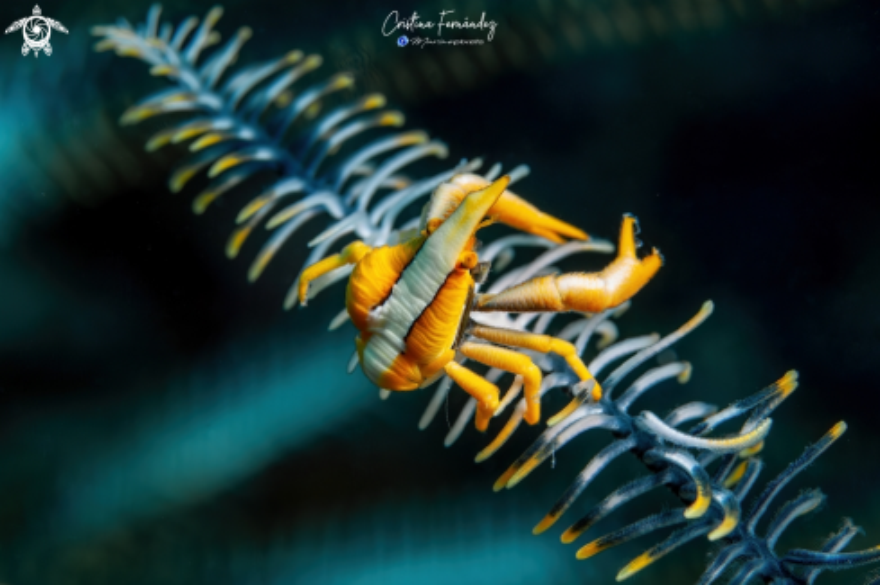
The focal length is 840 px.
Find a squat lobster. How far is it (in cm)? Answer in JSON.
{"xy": [443, 297], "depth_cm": 3.4}
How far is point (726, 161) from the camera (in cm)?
4.9
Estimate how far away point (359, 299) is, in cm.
3.5
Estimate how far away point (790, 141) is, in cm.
4.8
